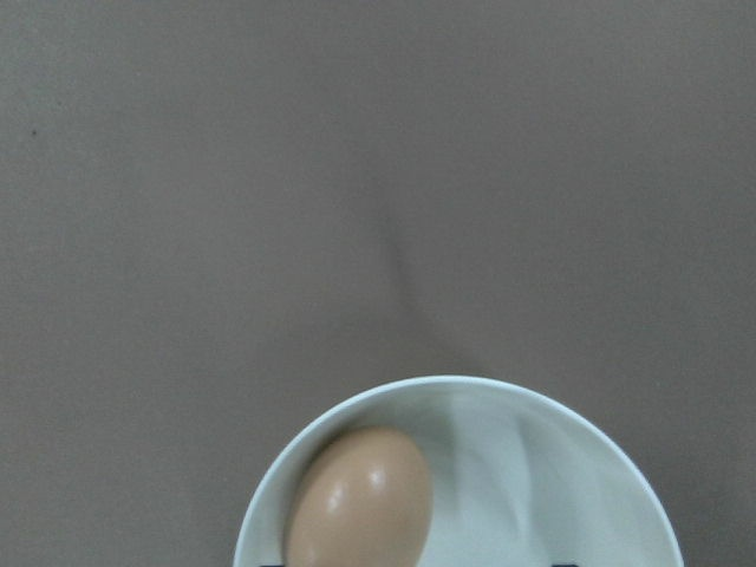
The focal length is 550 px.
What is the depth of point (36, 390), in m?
0.211
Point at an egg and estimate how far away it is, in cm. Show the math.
Pixel: (363, 501)
Edge pixels: (295, 496), (431, 496)
Size in pixels = 431 - 295 = 136 px
Physical size: about 4.2 cm
Depth = focal length * physical size / size in pixels = 550 * 4.2 / 136 = 17.0 cm
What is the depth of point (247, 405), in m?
0.202
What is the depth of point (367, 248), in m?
0.200
